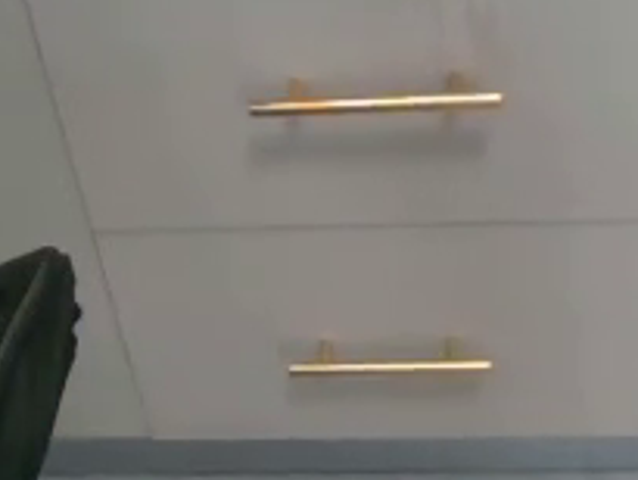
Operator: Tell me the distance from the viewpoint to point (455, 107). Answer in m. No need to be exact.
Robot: 0.60 m.
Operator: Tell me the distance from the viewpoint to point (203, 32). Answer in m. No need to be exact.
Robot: 0.61 m.
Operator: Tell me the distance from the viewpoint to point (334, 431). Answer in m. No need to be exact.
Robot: 0.83 m.
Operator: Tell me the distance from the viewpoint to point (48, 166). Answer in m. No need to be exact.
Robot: 0.68 m.
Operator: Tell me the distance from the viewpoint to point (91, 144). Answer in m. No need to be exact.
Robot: 0.67 m.
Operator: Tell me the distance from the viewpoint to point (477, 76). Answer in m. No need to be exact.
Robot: 0.61 m.
